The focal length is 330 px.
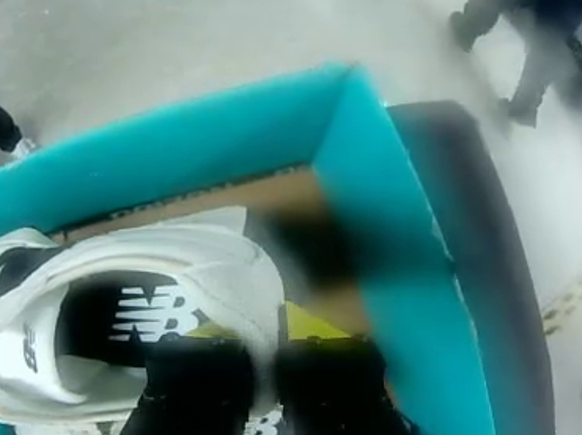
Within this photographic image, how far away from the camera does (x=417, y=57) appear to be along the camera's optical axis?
1.33m

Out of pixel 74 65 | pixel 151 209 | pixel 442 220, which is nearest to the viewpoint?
pixel 151 209

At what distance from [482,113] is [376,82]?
55.4cm

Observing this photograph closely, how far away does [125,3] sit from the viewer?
3.967ft

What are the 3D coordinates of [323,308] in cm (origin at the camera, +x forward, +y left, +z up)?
(28.6, -2.9, -8.1)

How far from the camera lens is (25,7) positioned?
1.14 metres

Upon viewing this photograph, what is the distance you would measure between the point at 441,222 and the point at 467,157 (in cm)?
9.3

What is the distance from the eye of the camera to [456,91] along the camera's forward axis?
1323mm

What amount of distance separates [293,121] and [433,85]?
4.495ft

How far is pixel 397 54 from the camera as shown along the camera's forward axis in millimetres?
1319

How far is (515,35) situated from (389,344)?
2.21m

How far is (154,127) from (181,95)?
1.13m

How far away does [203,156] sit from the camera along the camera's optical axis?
223 mm

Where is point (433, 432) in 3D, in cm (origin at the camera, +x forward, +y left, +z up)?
(20.9, -11.6, -17.7)

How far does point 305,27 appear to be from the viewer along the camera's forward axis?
1286mm

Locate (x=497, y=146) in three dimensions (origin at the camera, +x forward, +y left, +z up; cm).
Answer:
(129.5, -96.2, 29.8)

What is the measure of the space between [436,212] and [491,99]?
143.4 cm

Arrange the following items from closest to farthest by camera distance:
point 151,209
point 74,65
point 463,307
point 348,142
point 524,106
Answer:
point 463,307 < point 348,142 < point 151,209 < point 74,65 < point 524,106

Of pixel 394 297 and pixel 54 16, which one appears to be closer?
pixel 394 297

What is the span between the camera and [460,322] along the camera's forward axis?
0.16 meters

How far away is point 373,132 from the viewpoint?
0.604 feet

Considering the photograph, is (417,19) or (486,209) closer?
(486,209)
